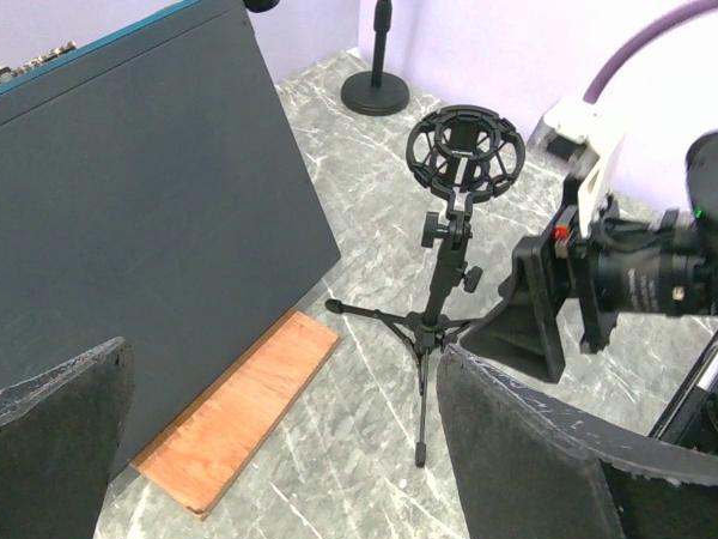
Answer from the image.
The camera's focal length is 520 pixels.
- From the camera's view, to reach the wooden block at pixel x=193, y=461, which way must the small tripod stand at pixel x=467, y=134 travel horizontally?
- left
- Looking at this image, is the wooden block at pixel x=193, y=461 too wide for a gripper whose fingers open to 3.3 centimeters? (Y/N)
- Y
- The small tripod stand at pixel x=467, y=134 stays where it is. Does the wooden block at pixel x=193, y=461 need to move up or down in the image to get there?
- up
